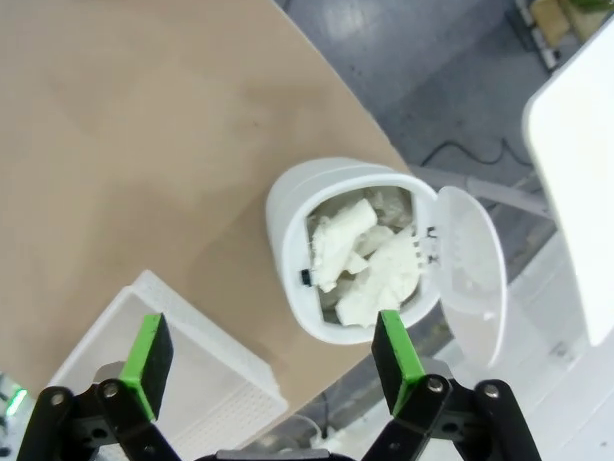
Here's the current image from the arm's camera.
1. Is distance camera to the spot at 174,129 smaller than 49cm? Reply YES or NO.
YES.
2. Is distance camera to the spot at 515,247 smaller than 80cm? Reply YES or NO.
NO.
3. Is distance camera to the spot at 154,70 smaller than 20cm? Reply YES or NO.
NO.
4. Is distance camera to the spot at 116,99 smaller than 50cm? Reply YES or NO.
YES.
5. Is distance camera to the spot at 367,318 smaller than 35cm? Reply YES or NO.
YES.
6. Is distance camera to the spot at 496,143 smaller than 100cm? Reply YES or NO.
NO.
